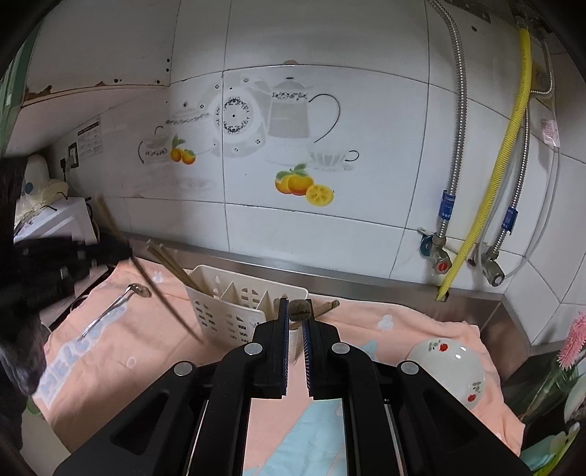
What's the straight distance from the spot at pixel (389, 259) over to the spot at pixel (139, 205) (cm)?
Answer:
58.1cm.
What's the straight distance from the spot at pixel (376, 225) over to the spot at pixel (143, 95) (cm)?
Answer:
54.2cm.
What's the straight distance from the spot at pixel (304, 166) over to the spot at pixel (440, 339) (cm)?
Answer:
42.3cm.
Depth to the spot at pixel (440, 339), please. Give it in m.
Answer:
0.361m.
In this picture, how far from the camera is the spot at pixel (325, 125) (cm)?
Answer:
30.1cm.
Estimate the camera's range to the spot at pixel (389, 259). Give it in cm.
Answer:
38.9cm.
